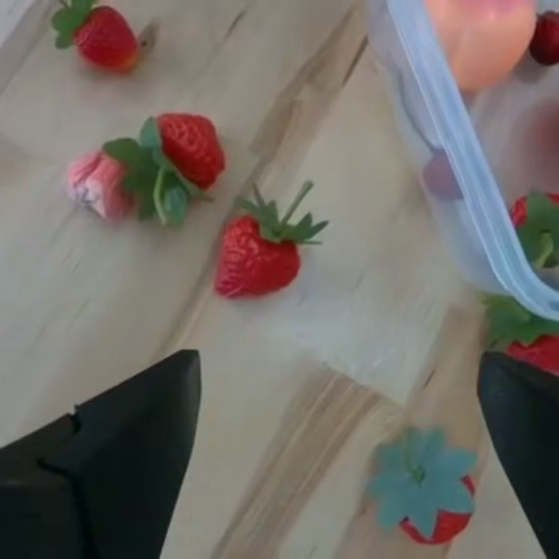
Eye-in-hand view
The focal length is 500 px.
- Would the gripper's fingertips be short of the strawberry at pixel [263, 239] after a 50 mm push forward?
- yes
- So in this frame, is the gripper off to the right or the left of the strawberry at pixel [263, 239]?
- right
